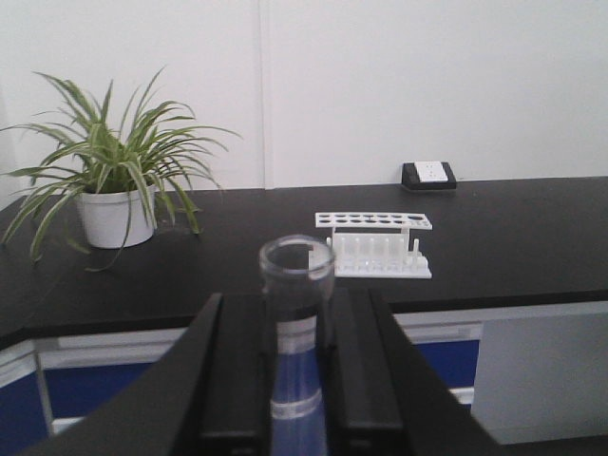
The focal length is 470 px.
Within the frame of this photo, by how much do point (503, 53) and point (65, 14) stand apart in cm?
125.2

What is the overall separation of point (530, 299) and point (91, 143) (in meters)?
0.882

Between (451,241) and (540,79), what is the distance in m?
0.757

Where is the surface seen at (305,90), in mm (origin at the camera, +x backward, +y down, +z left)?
(-1394, -347, -35)

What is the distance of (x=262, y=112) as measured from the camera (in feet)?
4.578

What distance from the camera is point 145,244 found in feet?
3.386

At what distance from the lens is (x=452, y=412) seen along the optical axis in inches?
2.89

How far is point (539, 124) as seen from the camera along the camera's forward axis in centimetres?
152.1

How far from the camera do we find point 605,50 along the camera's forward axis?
146.9 centimetres

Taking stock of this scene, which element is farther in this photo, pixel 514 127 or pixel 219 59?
pixel 514 127

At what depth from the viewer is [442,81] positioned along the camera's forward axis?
1.437 meters

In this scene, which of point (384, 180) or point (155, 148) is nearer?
point (155, 148)

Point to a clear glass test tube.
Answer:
(296, 271)

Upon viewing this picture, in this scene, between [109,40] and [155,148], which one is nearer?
[155,148]

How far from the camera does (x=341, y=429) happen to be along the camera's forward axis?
0.242 feet

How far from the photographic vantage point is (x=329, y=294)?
102mm

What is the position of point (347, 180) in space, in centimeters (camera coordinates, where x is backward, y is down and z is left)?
(-150.0, -8.8, -17.1)
